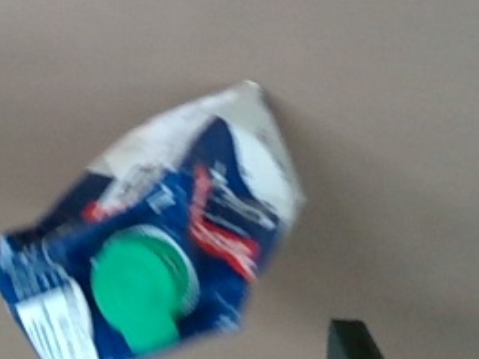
Input: For my lab report, what is the width of the green cap?
Output: ~1.3 in.
Input: Find the depth of the green cap.
Output: ~8.9 in.
